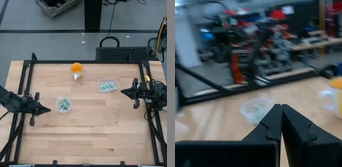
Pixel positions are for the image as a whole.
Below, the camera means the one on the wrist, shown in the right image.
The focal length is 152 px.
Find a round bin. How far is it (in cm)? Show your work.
Position in the image: (255, 110)
Opposite edges: (245, 118), (266, 98)
Size in pixels = √((266 - 245)² + (118 - 98)²) = 29 px
Actual size ≈ 9.7 cm
Depth = focal length × actual size / size in pixels = 152 × 9.7 / 29 = 50.8 cm
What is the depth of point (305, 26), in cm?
346.9
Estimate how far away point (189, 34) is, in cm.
473.8
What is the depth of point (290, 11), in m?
3.35
